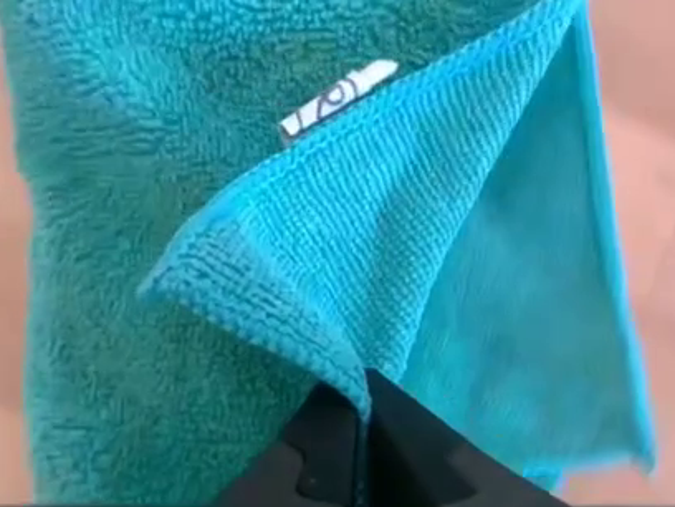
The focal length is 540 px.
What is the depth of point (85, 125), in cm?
12.6
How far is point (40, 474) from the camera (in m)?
0.135
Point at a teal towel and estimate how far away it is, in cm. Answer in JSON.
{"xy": [257, 265], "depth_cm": 10.1}
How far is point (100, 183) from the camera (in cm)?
12.9
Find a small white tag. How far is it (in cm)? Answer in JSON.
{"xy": [364, 80], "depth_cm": 12.7}
